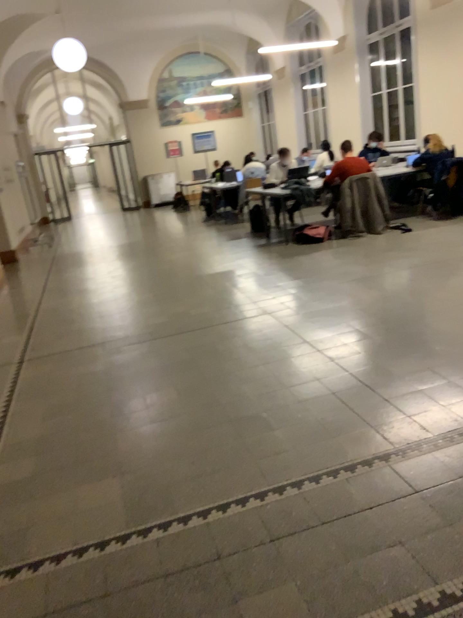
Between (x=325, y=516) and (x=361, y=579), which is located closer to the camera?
(x=361, y=579)

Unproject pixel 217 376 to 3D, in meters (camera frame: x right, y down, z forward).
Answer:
(-0.09, 0.48, 3.32)

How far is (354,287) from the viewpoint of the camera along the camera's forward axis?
4.71 metres

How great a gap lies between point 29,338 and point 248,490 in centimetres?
314

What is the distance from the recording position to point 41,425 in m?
3.01

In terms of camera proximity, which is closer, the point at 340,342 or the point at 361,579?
the point at 361,579

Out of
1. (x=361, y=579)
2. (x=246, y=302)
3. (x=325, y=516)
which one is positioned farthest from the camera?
(x=246, y=302)

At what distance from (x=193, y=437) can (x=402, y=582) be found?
4.17 ft

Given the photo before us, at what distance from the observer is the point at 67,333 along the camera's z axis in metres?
4.61

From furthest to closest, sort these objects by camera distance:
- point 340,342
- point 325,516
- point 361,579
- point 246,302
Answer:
point 246,302 → point 340,342 → point 325,516 → point 361,579

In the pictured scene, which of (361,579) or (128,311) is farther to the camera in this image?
(128,311)

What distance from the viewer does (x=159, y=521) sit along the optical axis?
2.04 meters

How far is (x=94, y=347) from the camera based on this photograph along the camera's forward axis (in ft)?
13.7

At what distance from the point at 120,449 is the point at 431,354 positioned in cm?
190

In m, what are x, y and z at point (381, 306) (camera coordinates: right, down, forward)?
(1.20, 0.03, 4.12)

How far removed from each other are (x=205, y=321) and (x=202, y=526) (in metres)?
2.54

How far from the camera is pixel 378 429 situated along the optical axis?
8.04ft

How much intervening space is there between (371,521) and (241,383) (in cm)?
140

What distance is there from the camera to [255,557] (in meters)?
1.79

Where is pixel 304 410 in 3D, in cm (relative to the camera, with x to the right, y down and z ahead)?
(39, 57, 274)

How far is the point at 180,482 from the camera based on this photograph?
7.44 feet

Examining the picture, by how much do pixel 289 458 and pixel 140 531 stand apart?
0.72 meters

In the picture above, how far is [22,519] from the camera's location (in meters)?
2.17
